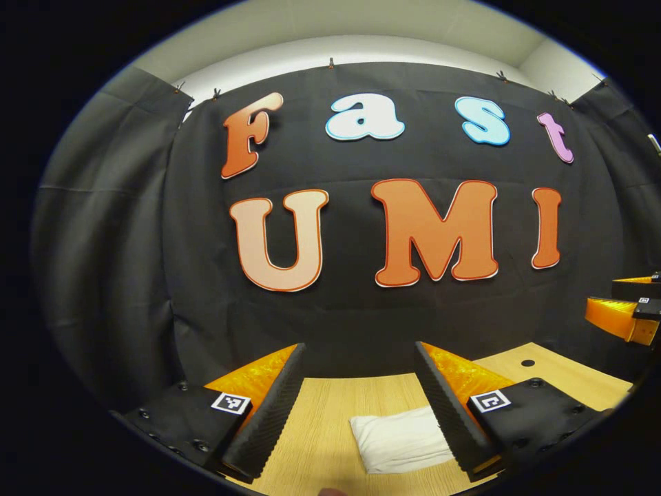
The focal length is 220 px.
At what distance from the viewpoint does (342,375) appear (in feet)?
2.07

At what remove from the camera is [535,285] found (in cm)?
45.8

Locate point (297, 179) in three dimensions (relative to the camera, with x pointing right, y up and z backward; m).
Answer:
(-0.095, 0.215, -0.577)

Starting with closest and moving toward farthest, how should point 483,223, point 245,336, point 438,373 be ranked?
point 438,373 < point 483,223 < point 245,336

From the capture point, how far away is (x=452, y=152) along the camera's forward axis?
0.49m

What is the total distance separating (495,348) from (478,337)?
12.4 cm

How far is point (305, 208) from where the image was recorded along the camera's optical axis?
1.881 feet

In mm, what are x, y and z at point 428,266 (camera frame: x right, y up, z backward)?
(244, -52, -504)

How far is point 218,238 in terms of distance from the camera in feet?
2.12

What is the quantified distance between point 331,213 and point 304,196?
0.09 metres

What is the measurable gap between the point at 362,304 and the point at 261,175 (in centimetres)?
51.4

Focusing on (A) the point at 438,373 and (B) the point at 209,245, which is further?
(B) the point at 209,245

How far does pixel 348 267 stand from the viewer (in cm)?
56.5

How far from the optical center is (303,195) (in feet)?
1.88

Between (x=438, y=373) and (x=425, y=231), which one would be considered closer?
(x=438, y=373)

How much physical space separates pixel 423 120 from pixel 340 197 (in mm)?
381

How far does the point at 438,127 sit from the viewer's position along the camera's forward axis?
498mm
